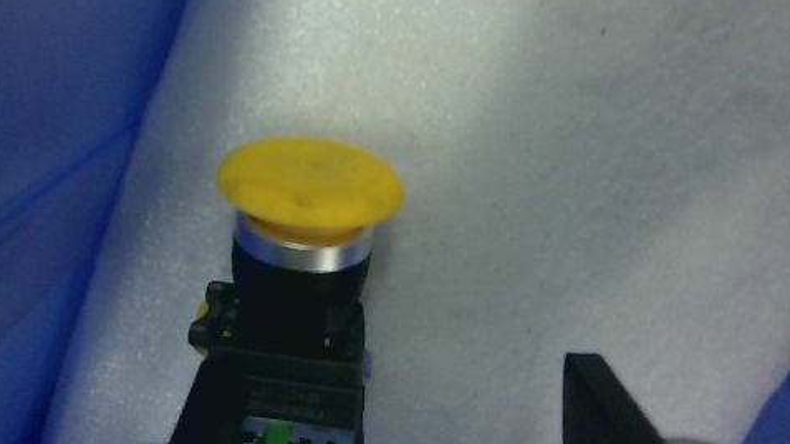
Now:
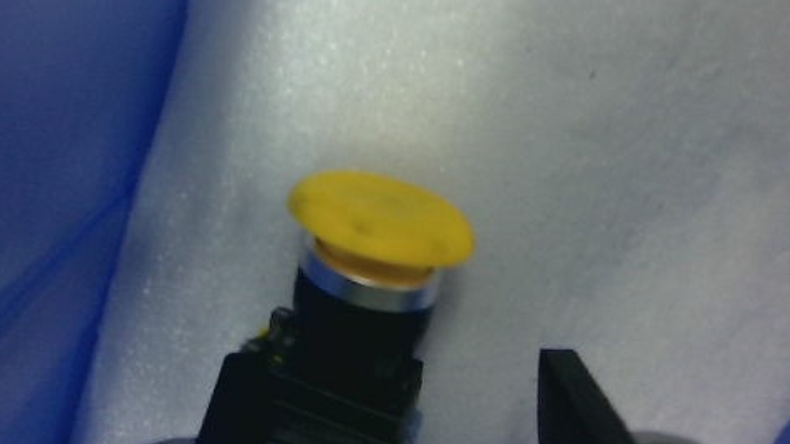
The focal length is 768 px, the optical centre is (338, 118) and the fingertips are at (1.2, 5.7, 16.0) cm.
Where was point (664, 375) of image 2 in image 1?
[658, 333]
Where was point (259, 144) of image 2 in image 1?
[268, 84]
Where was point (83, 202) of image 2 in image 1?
[93, 117]
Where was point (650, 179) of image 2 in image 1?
[654, 137]
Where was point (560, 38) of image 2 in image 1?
out of view
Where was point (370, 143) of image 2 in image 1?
[379, 87]
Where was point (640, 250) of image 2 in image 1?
[640, 208]
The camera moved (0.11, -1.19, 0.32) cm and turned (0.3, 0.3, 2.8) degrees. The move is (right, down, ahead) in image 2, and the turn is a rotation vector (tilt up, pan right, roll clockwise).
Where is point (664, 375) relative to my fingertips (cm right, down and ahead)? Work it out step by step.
In image 1: (658, 333)
Lens distortion: small
Without the rotation = (658, 333) rotated by (-0.3, -0.3, -2.8) degrees = (664, 321)
Parallax in y = 321 − 375 = -54 px
Pixels from centre = 321 − 118 = 203 px
Depth = (focal length × move down − pixels from centre × move ahead) / parallax = (768 × (-1.19) − 203 × 0.32) / (-54) = (-913.92 − 64.96) / (-54) = -978.88 / (-54) = 18.1 cm
Right of the camera = (x − centre x) × depth / focal length = (664 − 338) × 18.1 / 768 = 7.7 cm
Down from the camera = (y − centre y) × depth / focal length = (375 − 118) × 18.1 / 768 = 6.1 cm
From the fingertips = (right, down, depth) − fingertips = (7.7, 6.1, 18.1) − (1.2, 5.7, 16.0) = (6.5, 0.4, 2.1) cm
If I closed now, would that point be between the fingertips? no
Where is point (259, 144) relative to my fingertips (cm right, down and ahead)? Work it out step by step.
In image 1: (268, 84)
Lens distortion: small
Without the rotation = (268, 84) rotated by (-0.3, -0.3, -2.8) degrees = (262, 92)
Parallax in y = 92 − 144 = -52 px
Pixels from centre = 92 − 118 = -26 px
Depth = (focal length × move down − pixels from centre × move ahead) / parallax = (768 × (-1.19) − (-26) × 0.32) / (-52) = (-913.92 − (-8.32)) / (-52) = -905.6 / (-52) = 17.4 cm
Right of the camera = (x − centre x) × depth / focal length = (259 − 338) × 17.4 / 768 = -1.8 cm
Down from the camera = (y − centre y) × depth / focal length = (144 − 118) × 17.4 / 768 = 0.6 cm
From the fingertips = (right, down, depth) − fingertips = (-1.8, 0.6, 17.4) − (1.2, 5.7, 16.0) = (-3.0, -5.1, 1.4) cm
If I closed now, would that point be between the fingertips? no
